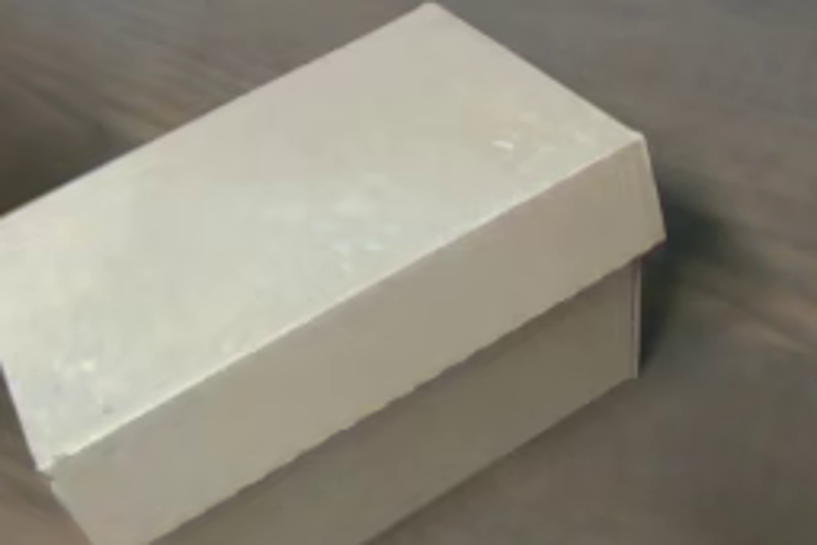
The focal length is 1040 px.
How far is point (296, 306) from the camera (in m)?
0.29
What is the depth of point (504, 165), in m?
0.32
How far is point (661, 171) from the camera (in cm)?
47.7
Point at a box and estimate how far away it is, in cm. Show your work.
Pixel: (309, 302)
Endpoints: (35, 460), (646, 157)
Span in pixels = √((646 − 35)² + (460 − 157)²) = 682 px
Actual span ≈ 19.4 cm
Depth = focal length × actual span ÷ span in pixels = 1040 × 19.4 ÷ 682 = 29.6 cm
